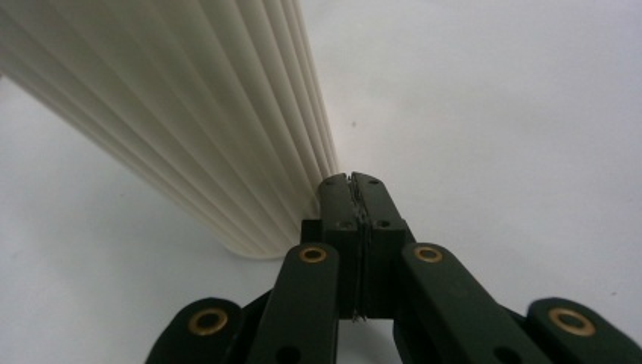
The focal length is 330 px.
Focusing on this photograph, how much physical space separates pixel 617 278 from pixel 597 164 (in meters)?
0.04

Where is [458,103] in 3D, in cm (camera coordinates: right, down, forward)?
(5.8, -3.3, 13.9)

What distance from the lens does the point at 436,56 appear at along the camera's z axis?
0.15 meters

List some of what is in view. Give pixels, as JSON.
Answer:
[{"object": "ribbed bottle wall", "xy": [190, 114]}]

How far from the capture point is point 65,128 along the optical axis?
17.7 centimetres

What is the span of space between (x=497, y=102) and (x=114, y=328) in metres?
0.17

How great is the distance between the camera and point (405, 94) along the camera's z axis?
14.6cm

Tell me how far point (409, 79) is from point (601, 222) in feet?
0.29

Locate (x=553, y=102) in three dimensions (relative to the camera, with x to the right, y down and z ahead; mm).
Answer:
(94, -32, 131)

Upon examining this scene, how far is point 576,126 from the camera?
0.408 ft

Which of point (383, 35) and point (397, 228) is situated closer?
point (397, 228)

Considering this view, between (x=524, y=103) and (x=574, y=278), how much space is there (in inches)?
2.74

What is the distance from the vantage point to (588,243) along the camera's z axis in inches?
4.12

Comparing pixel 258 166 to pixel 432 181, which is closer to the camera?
pixel 258 166

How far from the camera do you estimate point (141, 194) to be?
0.15 m

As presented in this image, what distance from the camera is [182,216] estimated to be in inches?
5.37

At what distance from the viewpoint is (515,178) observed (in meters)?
0.12

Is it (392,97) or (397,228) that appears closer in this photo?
(397,228)
